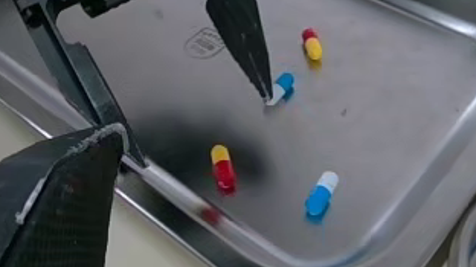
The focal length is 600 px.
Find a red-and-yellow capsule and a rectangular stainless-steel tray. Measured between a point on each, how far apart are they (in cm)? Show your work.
Red-and-yellow capsule: at (223, 171), depth ≈ 24.6 cm
Rectangular stainless-steel tray: at (444, 52), depth ≈ 30.1 cm
Difference in the image plane ≈ 11.9 cm
Depth difference = 30.1 - 24.6 = 5.5 cm
Distance = √(difference in the image plane² + depth difference²) = √(11.9² + 5.5²) = 13.1 cm
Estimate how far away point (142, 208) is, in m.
0.22
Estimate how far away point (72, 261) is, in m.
0.08
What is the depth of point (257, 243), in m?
0.22
